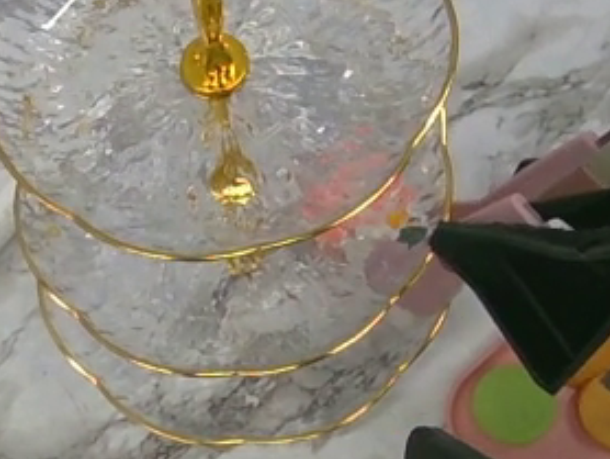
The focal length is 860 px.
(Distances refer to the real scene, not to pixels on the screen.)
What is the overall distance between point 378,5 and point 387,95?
3.2 centimetres

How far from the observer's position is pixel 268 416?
488mm

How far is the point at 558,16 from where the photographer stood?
58.0 cm

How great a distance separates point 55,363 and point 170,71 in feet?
0.845

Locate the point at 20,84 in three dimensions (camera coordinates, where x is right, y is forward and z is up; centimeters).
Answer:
(-10.0, 30.0, 5.1)

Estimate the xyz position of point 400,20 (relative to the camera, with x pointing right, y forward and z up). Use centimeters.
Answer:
(3.1, 30.6, 6.9)

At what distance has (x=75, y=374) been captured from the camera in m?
0.498

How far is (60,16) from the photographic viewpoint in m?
0.305

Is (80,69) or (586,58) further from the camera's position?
(586,58)

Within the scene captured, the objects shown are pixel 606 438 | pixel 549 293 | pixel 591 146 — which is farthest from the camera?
pixel 606 438

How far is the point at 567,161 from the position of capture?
0.376 metres

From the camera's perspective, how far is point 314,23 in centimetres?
31.2

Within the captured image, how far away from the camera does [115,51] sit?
306 mm

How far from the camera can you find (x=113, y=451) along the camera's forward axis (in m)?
0.481

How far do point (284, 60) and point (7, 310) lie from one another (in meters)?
0.288

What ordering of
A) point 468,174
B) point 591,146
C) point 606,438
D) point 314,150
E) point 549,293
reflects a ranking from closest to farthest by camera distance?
point 314,150
point 549,293
point 591,146
point 606,438
point 468,174

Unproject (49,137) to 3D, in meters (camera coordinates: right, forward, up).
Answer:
(-0.089, 0.296, 0.032)

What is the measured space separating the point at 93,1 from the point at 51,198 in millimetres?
74

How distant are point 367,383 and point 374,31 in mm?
244

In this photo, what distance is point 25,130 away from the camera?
0.966 ft

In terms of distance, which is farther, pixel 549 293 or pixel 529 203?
pixel 529 203

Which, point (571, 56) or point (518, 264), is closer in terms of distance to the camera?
point (518, 264)

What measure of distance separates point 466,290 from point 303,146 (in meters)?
0.243
